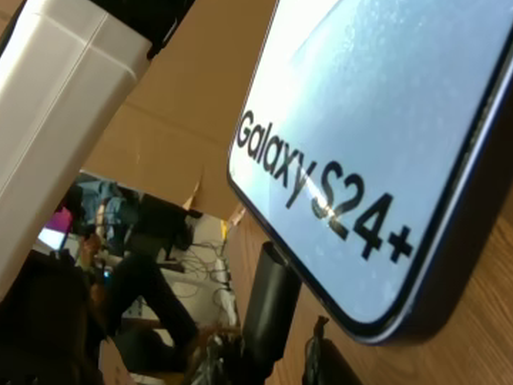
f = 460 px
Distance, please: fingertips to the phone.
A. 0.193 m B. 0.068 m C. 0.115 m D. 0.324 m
B.

